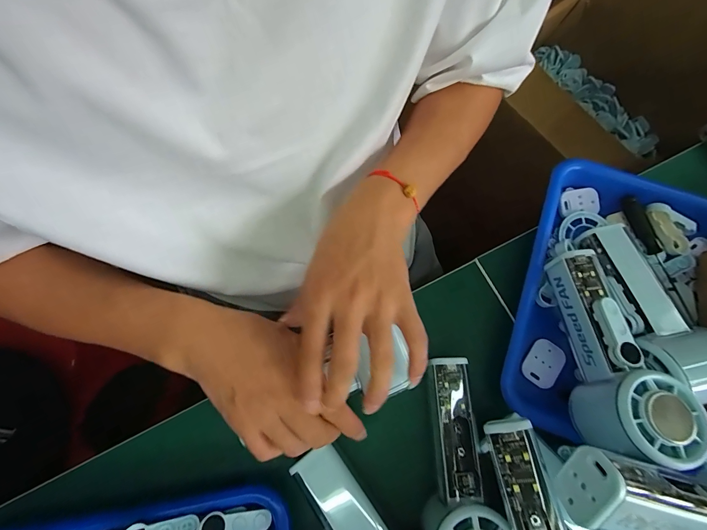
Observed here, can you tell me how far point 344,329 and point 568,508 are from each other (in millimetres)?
162

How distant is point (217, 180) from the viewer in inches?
8.83

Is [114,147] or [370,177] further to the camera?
[370,177]

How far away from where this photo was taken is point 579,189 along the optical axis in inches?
12.92

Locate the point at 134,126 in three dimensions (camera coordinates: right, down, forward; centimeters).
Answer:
(-11.8, -7.5, 17.6)

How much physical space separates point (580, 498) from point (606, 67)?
90.8cm

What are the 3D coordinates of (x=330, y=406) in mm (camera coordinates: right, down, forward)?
(-15, 94, 216)

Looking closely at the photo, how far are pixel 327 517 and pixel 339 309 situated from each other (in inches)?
6.18

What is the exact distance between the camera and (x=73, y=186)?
0.18 meters

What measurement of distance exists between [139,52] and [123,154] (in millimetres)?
56

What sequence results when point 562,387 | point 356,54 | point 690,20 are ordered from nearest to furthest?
point 356,54, point 562,387, point 690,20

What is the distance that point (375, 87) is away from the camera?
0.21 m

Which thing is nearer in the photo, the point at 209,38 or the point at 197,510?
the point at 209,38

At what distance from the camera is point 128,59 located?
0.508ft

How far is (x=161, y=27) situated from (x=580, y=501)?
0.32 meters

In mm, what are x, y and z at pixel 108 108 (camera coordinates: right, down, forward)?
(-124, -80, 166)

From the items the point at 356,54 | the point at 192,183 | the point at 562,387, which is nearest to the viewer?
the point at 356,54

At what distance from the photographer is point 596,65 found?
752mm

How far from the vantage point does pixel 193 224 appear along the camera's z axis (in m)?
0.24

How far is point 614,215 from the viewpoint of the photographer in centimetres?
32.5

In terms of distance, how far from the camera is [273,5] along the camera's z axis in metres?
0.16

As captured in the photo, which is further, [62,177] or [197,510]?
[197,510]

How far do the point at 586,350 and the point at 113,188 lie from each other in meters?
0.35
